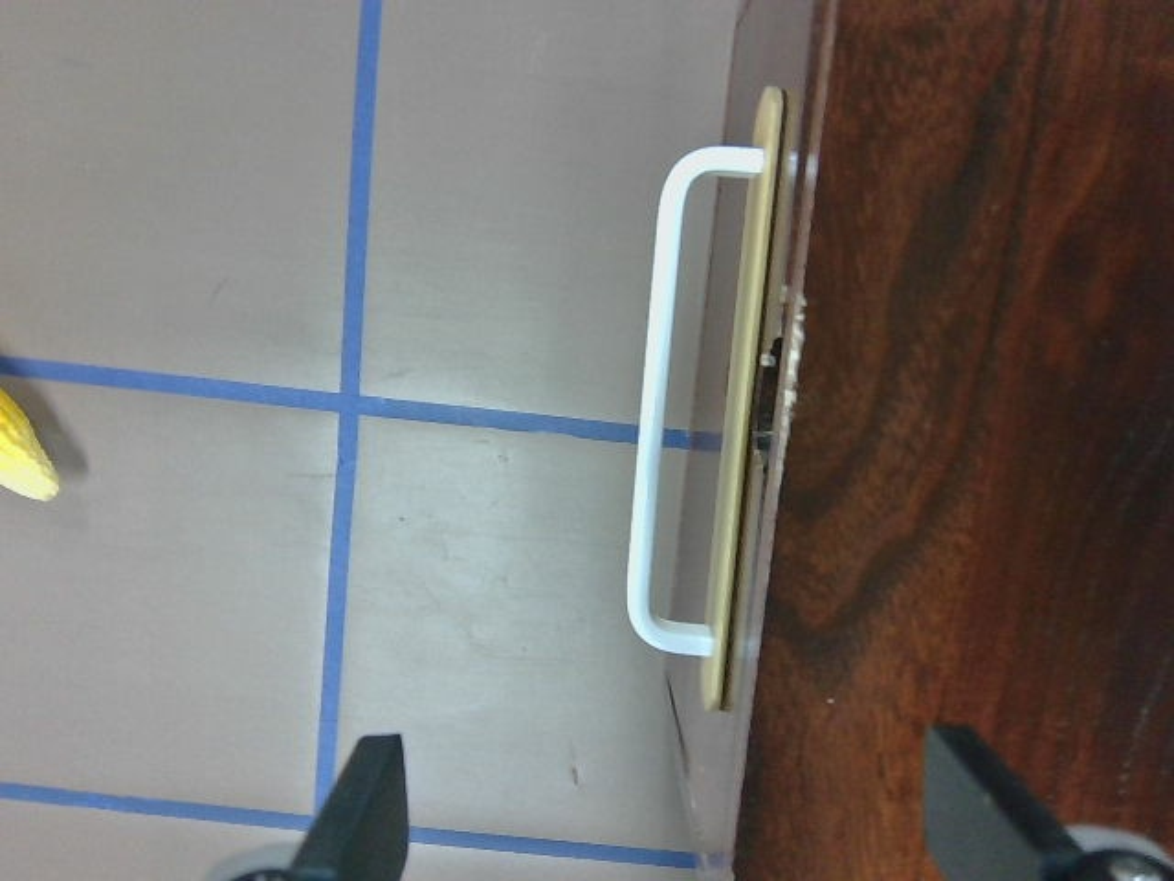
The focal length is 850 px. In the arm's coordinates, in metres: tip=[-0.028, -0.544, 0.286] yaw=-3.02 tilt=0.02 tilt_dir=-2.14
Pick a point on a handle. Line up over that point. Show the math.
Handle: at (683, 637)
Going straight down, the gripper lands at: (628, 577)
Gap right in the image ≈ 0.018 m
Gap up in the image ≈ -0.021 m
Image right, in the arm's axes = (cos(yaw), sin(yaw)) = (cos(-3.02), sin(-3.02)) = (-0.993, -0.121)
Image up, in the arm's axes = (-sin(yaw), cos(yaw)) = (0.121, -0.993)
Move = gap right × image right + gap up × image up = 0.018 × (-0.993, -0.121) + (-0.021) × (0.121, -0.993) = (-0.020, 0.019) m
New position = tip + move = (-0.028, -0.544) + (-0.020, 0.019) = (-0.048, -0.525) m
Distance to move = √((-0.020)² + 0.019²) = 0.028 m
Lined up to begin with (within 0.02 m)? 0.028 ≥ 0.02, so no
